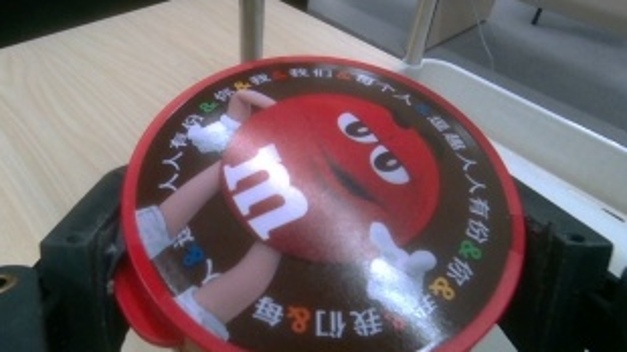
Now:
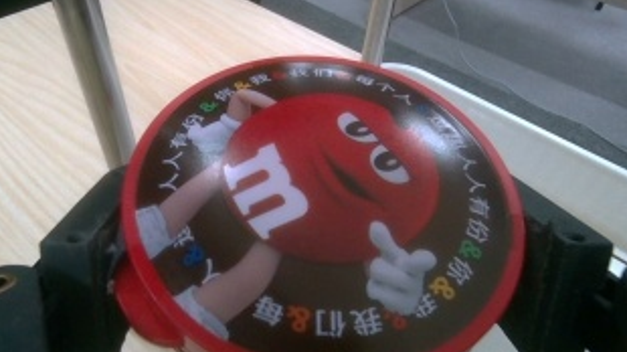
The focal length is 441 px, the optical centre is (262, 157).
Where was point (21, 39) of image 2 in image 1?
[126, 35]
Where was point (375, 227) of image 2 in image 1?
moved
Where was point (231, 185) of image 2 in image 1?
moved
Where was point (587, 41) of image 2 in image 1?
[624, 80]
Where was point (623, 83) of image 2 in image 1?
out of view
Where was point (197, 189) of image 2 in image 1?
moved
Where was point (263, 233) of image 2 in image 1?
moved
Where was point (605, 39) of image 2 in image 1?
out of view
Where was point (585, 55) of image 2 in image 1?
[621, 93]
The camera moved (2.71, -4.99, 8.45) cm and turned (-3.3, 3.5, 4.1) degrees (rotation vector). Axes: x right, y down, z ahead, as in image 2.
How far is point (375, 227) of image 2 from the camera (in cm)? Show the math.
In image 1: it moved, so can't triangulate
Depth by eye ≈ 7.2 cm
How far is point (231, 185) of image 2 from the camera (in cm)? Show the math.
In image 1: it moved, so can't triangulate
Depth by eye ≈ 7.6 cm
